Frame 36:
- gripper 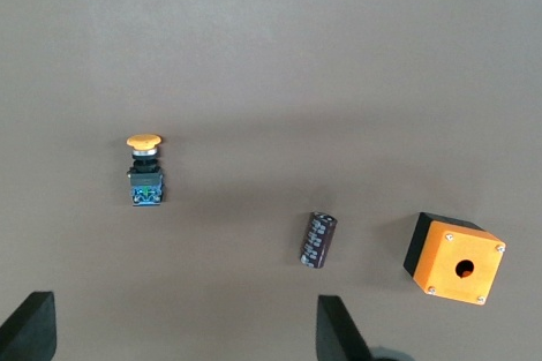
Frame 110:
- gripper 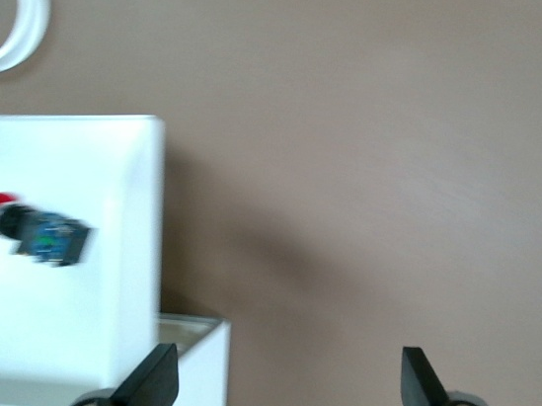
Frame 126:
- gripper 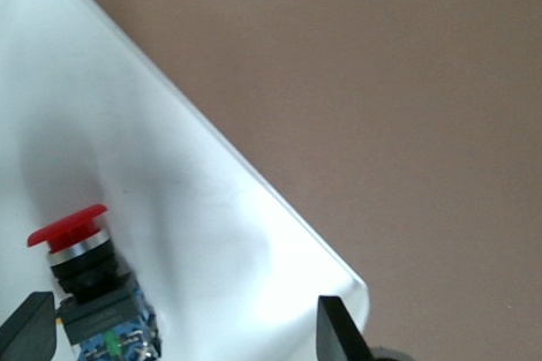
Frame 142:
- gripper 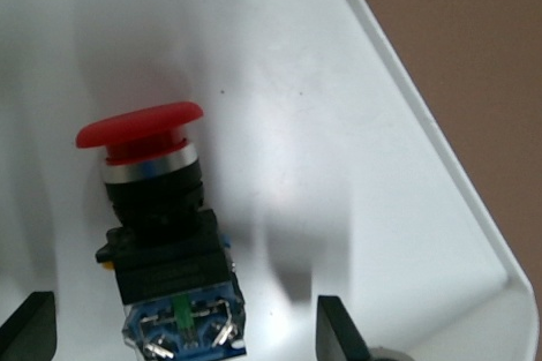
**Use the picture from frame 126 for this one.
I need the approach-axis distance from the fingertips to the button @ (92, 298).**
4.3 cm

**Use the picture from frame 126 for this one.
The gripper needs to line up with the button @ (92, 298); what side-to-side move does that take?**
4.8 cm to the left

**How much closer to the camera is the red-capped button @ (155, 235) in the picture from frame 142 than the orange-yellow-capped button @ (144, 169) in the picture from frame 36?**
37.6 cm

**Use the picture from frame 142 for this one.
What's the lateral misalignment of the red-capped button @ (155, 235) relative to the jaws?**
0.9 cm to the left

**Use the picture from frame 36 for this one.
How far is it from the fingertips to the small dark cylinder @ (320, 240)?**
38.7 cm

